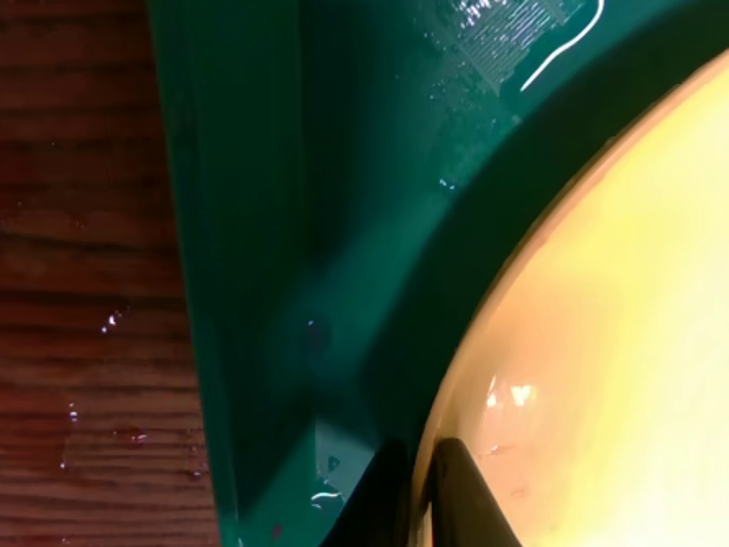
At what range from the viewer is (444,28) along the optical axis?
72 millimetres

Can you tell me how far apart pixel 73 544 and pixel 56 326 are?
5.1 centimetres

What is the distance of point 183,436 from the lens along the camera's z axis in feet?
0.337

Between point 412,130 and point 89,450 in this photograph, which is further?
point 89,450

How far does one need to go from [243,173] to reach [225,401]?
4.1 cm

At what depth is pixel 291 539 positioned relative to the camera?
0.110m

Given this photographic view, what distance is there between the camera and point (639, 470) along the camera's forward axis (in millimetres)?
100

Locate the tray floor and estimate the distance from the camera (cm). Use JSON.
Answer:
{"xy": [320, 176], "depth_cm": 8.0}

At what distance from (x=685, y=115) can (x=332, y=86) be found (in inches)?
2.07

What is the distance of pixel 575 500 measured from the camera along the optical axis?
4.00 inches

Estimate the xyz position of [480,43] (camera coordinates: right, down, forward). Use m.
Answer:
(0.016, -0.032, 0.073)

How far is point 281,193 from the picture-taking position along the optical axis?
81 millimetres

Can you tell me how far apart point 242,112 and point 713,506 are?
0.387 feet

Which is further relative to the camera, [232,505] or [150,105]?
[232,505]

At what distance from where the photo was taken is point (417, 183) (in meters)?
0.080

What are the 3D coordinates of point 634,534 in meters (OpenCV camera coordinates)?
(0.057, 0.055, 0.106)

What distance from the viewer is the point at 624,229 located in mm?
81
